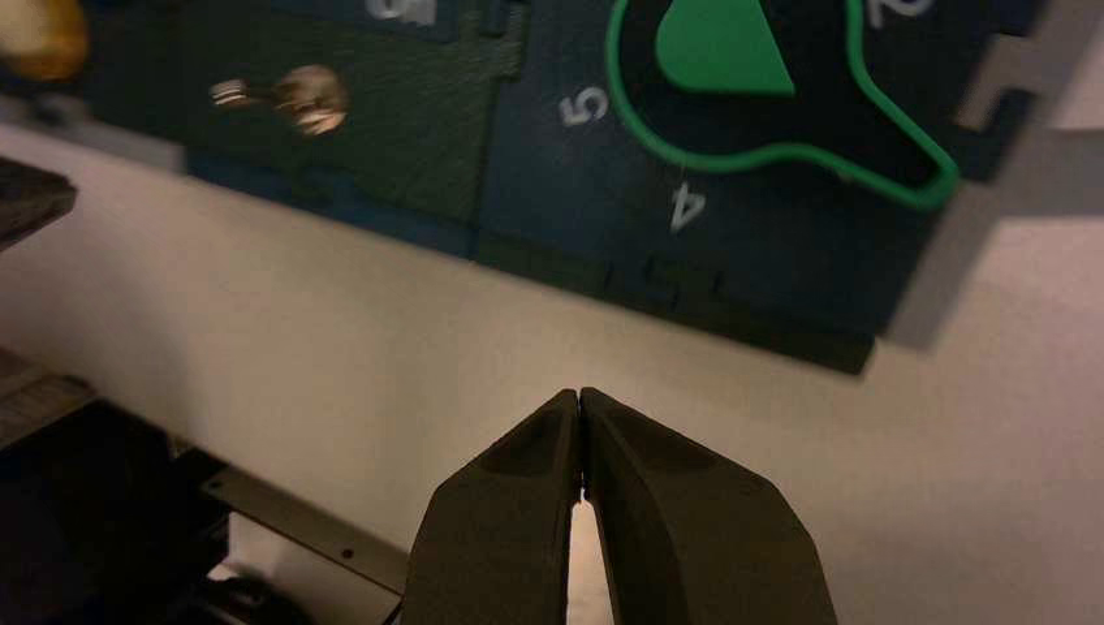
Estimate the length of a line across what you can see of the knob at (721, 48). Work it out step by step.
Physical size ≈ 2.5 cm
Edge pixels: (655, 48), (777, 48)
Size in pixels = 777 − 655 = 122 px
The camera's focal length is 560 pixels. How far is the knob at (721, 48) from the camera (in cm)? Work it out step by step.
Distance = focal length × physical size / size in pixels = 560 × 2.5 / 122 = 11.5 cm
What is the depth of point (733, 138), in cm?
12.0
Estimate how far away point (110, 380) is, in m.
0.36
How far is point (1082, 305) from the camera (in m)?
0.18
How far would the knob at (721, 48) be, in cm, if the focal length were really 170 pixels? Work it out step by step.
Distance = focal length × physical size / size in pixels = 170 × 2.5 / 122 = 3.5 cm
